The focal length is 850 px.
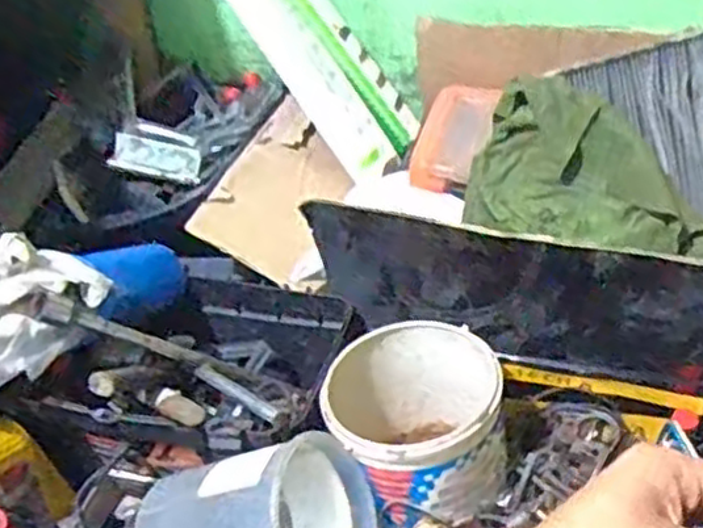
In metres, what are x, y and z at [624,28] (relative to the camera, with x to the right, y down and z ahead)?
(0.333, -0.275, 1.062)

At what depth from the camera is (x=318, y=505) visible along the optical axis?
2.864ft

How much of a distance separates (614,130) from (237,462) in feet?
1.60

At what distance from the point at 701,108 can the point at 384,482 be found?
0.49m

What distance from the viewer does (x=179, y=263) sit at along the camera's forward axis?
3.435ft

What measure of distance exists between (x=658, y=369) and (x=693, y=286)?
0.11 meters

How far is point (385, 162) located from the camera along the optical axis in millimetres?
1073

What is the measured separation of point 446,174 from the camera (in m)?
1.00

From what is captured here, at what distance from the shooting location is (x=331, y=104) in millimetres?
1091

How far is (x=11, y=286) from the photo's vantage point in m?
0.84

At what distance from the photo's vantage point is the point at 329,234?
2.890 ft

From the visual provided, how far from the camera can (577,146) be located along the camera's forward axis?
0.86 meters

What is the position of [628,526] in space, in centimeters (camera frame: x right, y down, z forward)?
(10.9, 10.2, 31.1)

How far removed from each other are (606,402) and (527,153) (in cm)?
27.6

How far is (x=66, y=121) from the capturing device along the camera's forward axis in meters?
1.15

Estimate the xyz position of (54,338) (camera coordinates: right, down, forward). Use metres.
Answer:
(-0.288, 0.079, 0.860)

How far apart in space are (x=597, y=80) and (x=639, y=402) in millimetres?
333

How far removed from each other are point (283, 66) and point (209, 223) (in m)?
0.23
